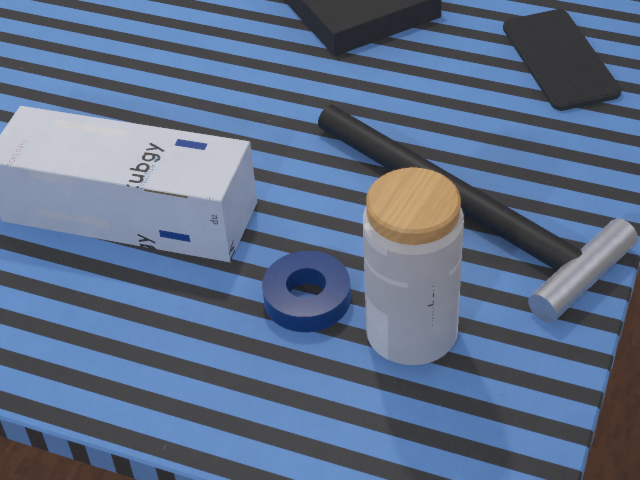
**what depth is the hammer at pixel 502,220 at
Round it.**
That's 99 cm.

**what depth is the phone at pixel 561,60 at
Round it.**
That's 116 cm.

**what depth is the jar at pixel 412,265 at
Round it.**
That's 84 cm.

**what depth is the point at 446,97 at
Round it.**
That's 114 cm.

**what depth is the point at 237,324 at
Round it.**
That's 96 cm.

